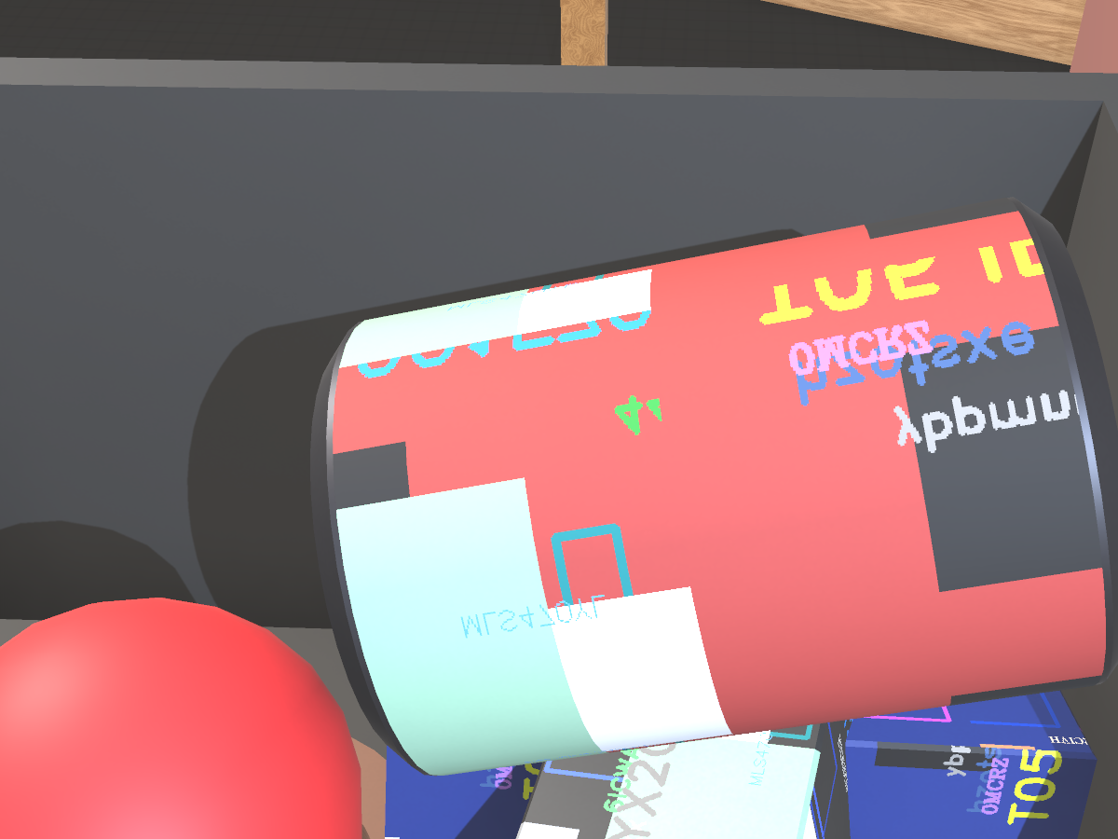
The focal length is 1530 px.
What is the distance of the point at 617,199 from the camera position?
12.89 inches

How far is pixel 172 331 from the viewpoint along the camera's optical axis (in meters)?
0.357

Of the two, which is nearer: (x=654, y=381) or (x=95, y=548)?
(x=654, y=381)

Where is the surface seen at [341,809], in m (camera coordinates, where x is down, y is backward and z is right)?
(0.051, -0.198, -0.028)

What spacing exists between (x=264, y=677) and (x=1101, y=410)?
0.114 m

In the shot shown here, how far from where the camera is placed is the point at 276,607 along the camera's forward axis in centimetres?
41.9

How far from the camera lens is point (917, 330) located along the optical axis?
204 millimetres

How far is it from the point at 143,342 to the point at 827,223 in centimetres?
16.0

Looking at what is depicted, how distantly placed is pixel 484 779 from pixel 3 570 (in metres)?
0.201

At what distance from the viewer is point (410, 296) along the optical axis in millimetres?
347

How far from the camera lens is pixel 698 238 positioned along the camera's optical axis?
33.3 cm

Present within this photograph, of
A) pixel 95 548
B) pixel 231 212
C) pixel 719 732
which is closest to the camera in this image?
pixel 719 732

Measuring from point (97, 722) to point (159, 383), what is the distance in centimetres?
19.5

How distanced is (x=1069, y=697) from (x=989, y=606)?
0.132 m

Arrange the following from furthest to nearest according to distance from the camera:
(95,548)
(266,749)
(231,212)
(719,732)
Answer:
(95,548) > (231,212) > (719,732) > (266,749)

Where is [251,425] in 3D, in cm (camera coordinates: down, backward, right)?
(0.1, -37.5, -7.6)

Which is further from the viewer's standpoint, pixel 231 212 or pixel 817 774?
pixel 231 212

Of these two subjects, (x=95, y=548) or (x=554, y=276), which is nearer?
(x=554, y=276)

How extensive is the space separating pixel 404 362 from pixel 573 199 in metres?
0.115

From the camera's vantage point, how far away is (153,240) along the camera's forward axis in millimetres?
340

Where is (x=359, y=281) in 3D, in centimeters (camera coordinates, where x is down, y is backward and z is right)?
(-3.1, -34.5, -4.5)

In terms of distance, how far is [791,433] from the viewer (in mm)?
203

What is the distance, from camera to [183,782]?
0.596ft
